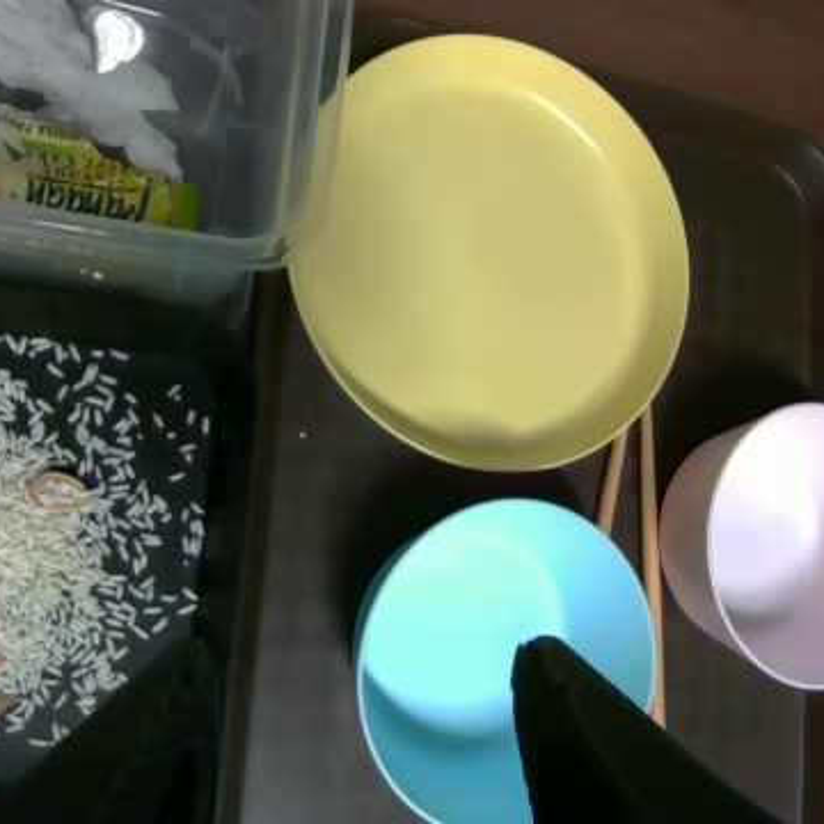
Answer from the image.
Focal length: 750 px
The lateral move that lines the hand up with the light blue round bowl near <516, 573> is 67 mm right.
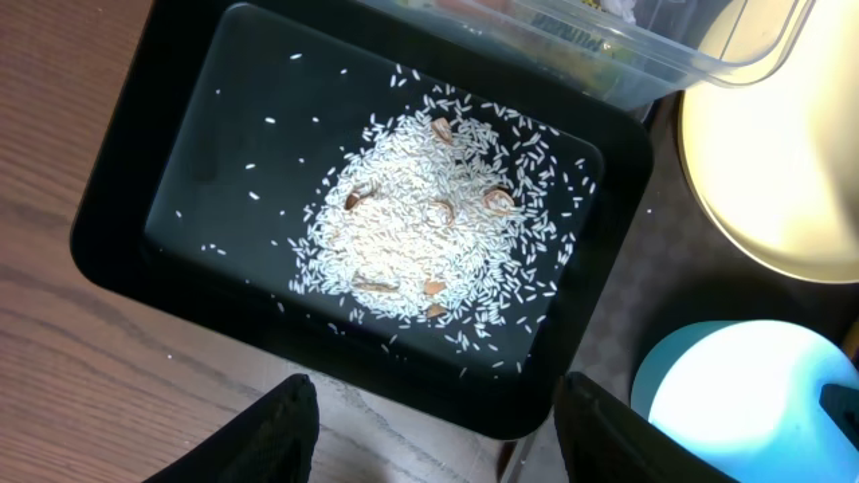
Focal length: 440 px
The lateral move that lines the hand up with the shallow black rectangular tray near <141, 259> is 176 mm left.
